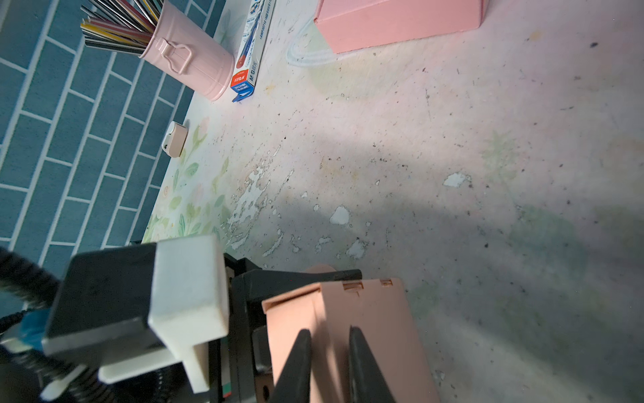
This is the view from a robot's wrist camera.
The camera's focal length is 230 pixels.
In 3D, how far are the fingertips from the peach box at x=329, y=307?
1.3 centimeters.
